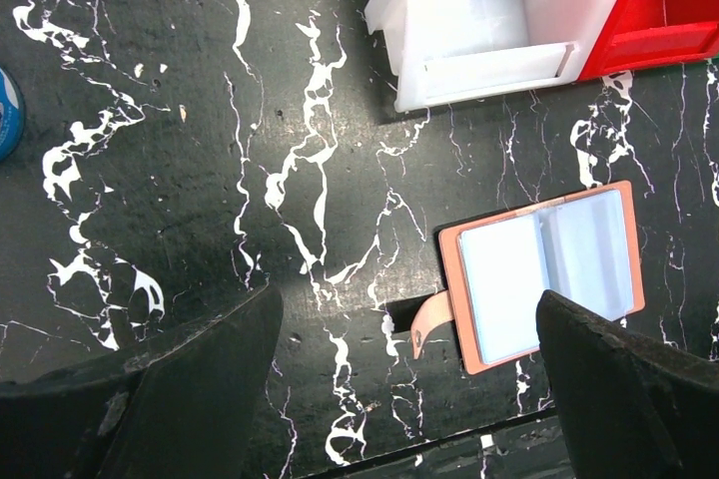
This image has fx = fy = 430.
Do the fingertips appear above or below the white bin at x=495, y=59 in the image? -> In the image, the fingertips are below the white bin at x=495, y=59.
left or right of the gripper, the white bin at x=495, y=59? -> Right, judging by the image.
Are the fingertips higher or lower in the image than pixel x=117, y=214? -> The fingertips are lower in the image.
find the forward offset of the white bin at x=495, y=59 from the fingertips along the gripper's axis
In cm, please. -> 14.9 centimetres.
